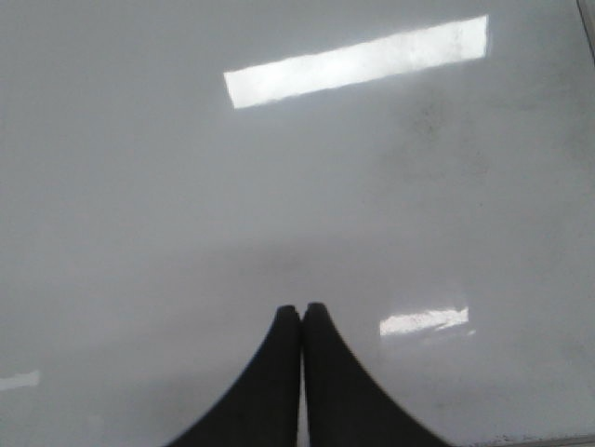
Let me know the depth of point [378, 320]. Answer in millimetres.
204 millimetres
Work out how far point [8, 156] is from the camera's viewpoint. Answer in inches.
9.4 inches
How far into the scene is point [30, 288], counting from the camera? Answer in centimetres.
22.5 centimetres
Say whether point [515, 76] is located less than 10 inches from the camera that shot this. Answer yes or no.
yes
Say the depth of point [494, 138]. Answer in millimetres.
213 millimetres
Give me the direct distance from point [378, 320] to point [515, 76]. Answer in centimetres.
13.1 centimetres
